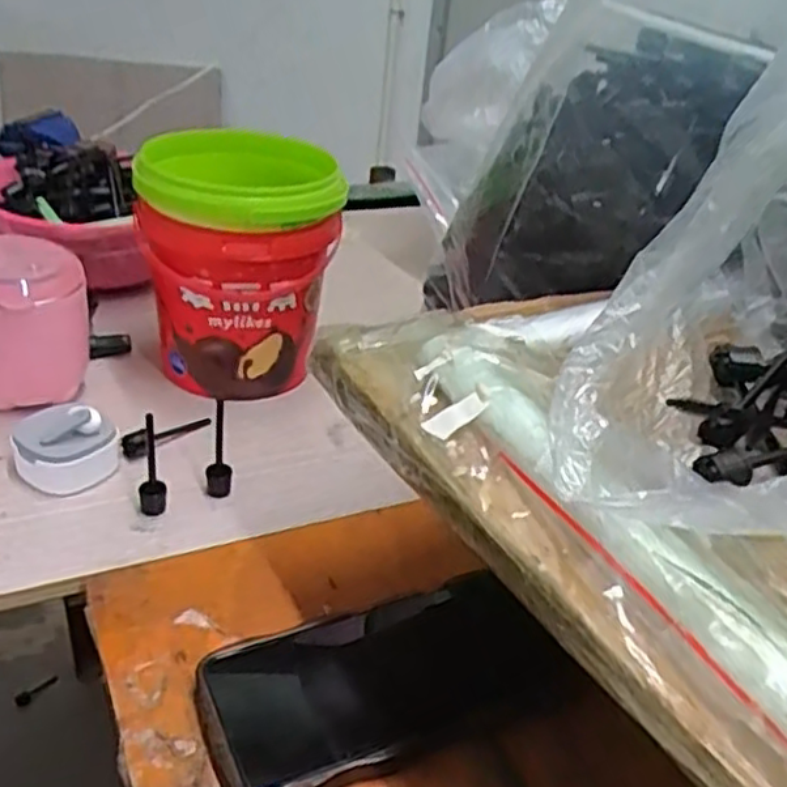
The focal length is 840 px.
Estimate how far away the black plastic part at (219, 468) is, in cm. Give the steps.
Edge pixels: (218, 400), (218, 499)
Actual size ≈ 5.8 cm
Apparent size = 499 - 400 = 99 px
Depth = focal length · actual size / apparent size = 840 · 5.8 / 99 = 49.2 cm
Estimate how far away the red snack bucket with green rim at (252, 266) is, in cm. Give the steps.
Edge pixels: (238, 130), (238, 401)
Actual size ≈ 19.1 cm
Apparent size = 401 - 130 = 271 px
Depth = focal length · actual size / apparent size = 840 · 19.1 / 271 = 59.2 cm
